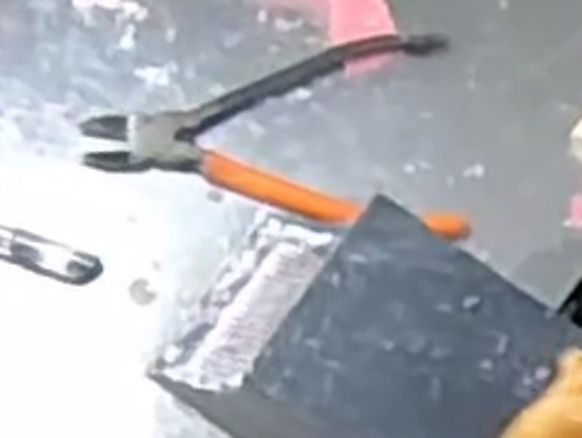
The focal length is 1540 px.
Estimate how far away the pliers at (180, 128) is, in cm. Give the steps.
Edges: (81, 126), (467, 234)
Physical span across the view: about 16.0 cm
Span in pixels = sqrt((467 - 81)^2 + (234 - 126)^2) = 401 px
Distance from the camera = focal length * physical span / span in pixels = 1540 * 16.0 / 401 = 61.4 cm
